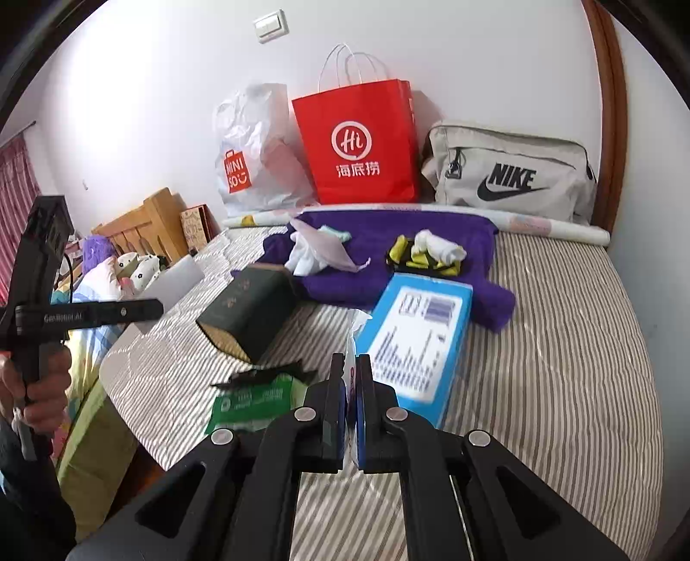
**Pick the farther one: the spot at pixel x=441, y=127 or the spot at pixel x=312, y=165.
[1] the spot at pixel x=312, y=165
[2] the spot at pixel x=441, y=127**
[1] the spot at pixel x=312, y=165

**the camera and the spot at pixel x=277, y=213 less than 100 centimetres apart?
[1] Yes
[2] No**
[1] Yes

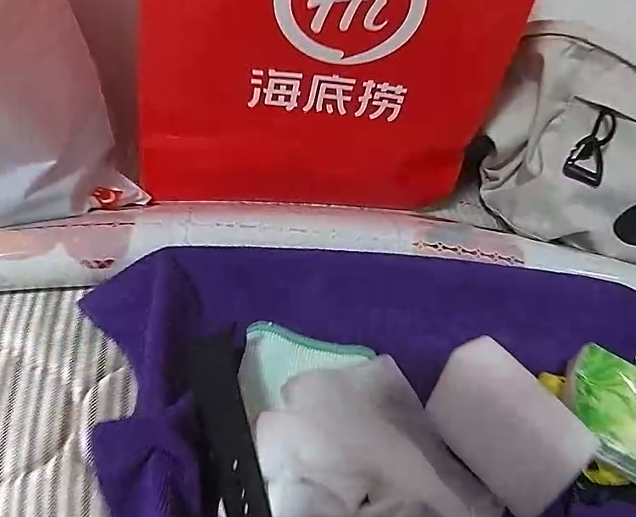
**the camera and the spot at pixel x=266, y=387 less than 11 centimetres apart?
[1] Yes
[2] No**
[2] No

